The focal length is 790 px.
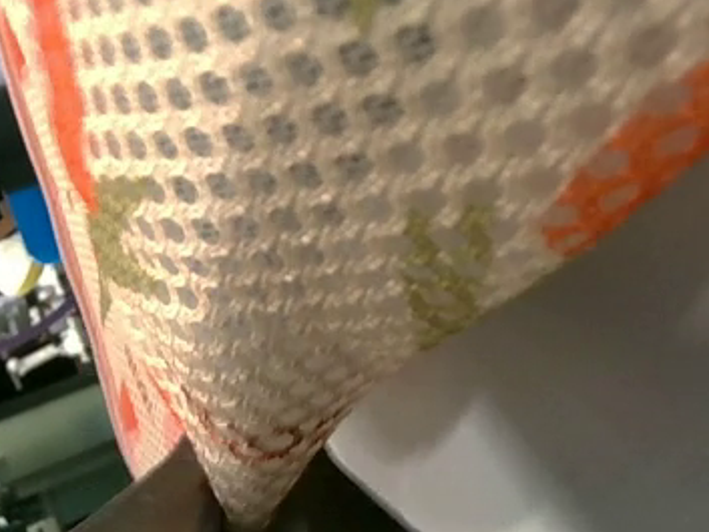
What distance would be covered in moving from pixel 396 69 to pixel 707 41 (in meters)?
0.024

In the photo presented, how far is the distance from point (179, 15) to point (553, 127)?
1.29 inches

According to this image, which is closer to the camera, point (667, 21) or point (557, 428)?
point (667, 21)

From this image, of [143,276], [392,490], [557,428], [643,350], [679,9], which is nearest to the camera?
[679,9]

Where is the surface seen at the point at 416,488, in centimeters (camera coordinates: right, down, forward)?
(1.7, 6.0, 21.4)

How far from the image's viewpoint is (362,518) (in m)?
0.087

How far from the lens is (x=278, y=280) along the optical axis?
0.258 feet

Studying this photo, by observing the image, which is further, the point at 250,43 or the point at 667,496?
the point at 667,496

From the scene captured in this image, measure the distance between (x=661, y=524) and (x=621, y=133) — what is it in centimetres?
7.3

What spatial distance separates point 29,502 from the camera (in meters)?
4.148

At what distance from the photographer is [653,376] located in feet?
0.357

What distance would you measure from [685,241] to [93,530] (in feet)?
0.248

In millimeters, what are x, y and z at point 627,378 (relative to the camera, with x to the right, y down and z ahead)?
(38, 16, 114)

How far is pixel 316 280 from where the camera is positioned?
0.079m

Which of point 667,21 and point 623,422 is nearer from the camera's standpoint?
point 667,21

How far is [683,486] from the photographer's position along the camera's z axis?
0.364 feet

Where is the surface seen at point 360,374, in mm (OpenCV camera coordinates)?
(1, 12, 87)

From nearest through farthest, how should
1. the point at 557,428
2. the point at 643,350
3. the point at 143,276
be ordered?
1. the point at 143,276
2. the point at 643,350
3. the point at 557,428

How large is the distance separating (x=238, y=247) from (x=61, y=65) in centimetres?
2.6

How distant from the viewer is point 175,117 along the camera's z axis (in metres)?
0.072

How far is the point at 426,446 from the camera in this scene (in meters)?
0.195

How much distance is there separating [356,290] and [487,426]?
90 mm

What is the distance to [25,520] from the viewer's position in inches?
162.45
